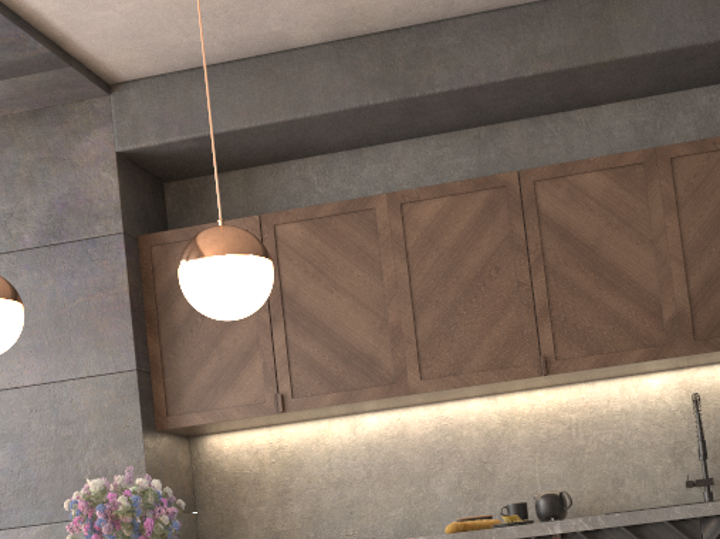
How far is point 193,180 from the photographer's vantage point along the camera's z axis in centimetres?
605

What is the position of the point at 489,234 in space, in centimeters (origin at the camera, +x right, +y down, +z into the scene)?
(54, -14, 526)

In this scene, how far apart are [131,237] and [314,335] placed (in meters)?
0.92

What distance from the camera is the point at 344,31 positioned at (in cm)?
539

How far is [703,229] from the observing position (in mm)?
5034

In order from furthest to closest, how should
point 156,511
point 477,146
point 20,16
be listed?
point 477,146 → point 20,16 → point 156,511

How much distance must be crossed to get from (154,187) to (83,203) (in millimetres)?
436

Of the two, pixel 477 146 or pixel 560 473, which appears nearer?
pixel 560 473

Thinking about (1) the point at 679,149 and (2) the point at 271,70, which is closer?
(1) the point at 679,149

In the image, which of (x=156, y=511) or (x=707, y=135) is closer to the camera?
(x=156, y=511)

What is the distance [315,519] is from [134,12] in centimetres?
223

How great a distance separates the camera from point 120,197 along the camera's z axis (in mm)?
5584

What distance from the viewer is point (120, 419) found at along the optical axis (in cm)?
538

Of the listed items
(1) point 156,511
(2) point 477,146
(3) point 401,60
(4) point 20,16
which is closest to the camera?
(1) point 156,511

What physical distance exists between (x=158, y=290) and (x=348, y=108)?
45.1 inches

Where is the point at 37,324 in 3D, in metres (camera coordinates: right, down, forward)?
(-1.38, 0.25, 5.57)

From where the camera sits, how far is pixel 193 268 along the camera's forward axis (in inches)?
125

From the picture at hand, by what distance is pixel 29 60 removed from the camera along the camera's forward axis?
208 inches

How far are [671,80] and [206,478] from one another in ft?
8.84

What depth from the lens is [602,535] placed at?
4674 millimetres

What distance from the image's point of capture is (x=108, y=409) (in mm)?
5403

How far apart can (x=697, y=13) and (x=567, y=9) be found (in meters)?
0.52

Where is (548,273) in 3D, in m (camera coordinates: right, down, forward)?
(0.77, 0.01, 5.17)
